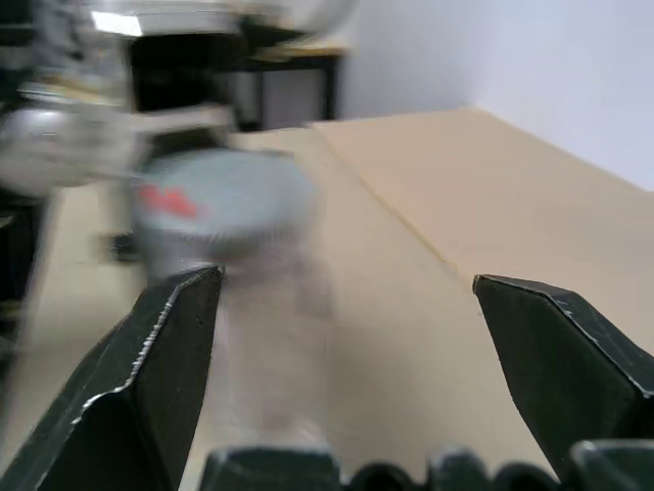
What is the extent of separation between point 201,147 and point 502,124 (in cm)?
81.8

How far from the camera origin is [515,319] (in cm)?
8.3

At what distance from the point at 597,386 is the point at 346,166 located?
560 millimetres

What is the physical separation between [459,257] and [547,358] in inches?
14.89

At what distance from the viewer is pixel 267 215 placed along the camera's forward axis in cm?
10.2

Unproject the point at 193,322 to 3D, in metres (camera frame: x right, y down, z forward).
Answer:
(-0.025, 0.015, 0.078)

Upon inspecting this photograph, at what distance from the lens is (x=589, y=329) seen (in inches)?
2.57

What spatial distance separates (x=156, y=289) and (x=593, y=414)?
0.08 m

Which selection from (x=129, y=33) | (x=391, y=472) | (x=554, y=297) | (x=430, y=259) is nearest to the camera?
(x=391, y=472)

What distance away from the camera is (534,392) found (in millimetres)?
77

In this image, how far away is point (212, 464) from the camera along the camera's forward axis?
52 millimetres

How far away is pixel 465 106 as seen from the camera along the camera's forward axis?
33.11 inches

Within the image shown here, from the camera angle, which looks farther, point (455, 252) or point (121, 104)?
point (455, 252)

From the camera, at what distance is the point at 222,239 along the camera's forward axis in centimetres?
9.7

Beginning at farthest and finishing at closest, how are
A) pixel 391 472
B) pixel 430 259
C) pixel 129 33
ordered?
pixel 430 259, pixel 129 33, pixel 391 472

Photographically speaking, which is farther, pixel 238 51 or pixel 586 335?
pixel 238 51

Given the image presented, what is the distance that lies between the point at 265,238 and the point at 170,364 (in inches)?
1.58

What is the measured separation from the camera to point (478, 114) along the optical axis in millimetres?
859

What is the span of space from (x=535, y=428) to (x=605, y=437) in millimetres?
17

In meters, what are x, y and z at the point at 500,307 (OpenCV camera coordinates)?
(0.040, 0.014, 0.089)

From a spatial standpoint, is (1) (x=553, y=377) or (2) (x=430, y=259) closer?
(1) (x=553, y=377)

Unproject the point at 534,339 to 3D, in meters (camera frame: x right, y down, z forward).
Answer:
(0.041, 0.018, 0.077)

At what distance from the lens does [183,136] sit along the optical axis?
0.16 meters
